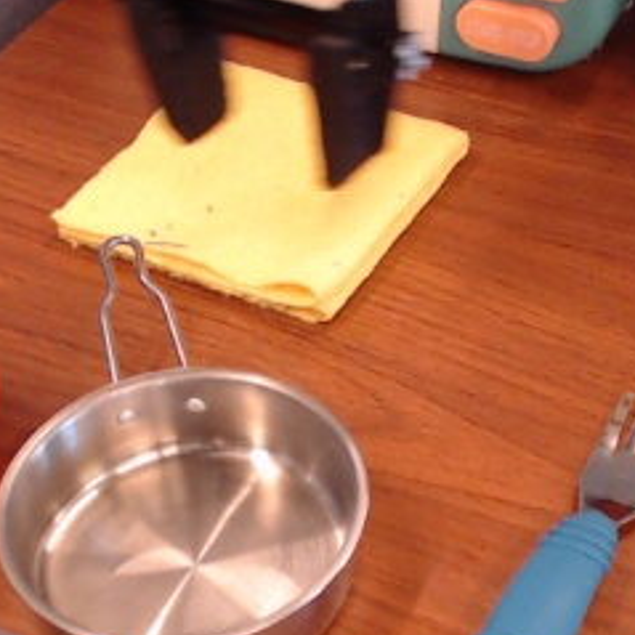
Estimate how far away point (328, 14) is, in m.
0.446
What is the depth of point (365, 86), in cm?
44.1
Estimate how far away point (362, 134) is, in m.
0.466
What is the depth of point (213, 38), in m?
0.485
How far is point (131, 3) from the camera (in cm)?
46.2
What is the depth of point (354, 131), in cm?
44.8
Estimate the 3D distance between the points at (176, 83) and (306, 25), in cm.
5.4
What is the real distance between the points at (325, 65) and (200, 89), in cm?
6.7
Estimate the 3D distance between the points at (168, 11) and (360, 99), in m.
0.065
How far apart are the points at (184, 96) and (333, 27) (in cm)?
6.9
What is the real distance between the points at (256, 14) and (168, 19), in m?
0.029
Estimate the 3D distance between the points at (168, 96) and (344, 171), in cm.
6.2
